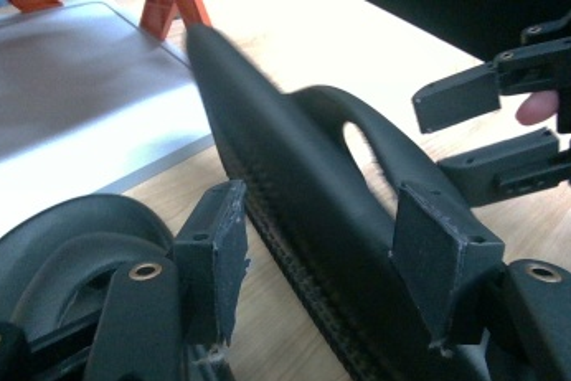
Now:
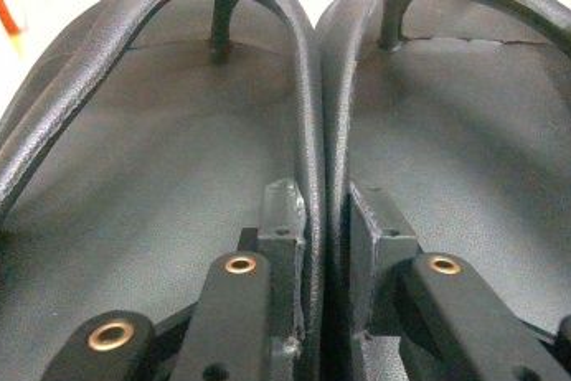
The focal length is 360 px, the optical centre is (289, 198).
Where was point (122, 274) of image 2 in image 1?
out of view
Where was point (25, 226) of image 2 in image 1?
out of view
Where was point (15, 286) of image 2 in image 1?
out of view
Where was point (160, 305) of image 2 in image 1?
out of view
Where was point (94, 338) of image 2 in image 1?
on the gripper
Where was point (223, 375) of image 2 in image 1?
on the gripper
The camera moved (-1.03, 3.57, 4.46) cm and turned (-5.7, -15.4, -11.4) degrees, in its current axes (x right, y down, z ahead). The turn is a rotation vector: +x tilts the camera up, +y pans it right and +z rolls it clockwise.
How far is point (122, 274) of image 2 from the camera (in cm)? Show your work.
Match in image 1: out of view, so can't triangulate
Depth: about 13.0 cm
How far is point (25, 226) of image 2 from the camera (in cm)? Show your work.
Match in image 1: out of view, so can't triangulate
Depth: about 14.2 cm
